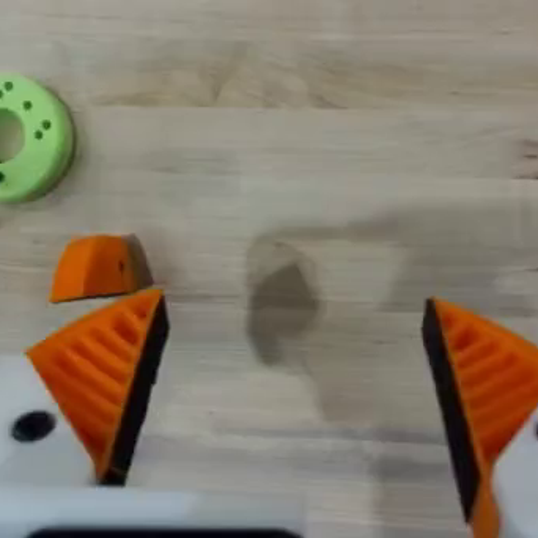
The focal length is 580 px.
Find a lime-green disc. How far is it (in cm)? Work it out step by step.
Location: (0, 95)
Edge pixels: (7, 74), (7, 200)
Apparent size = 200 - 74 = 126 px
Real size: about 8.6 cm
Distance = focal length * real size / apparent size = 580 * 8.6 / 126 = 39.6 cm
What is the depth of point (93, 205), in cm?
40.7
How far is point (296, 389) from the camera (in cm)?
39.7
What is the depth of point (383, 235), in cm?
39.0
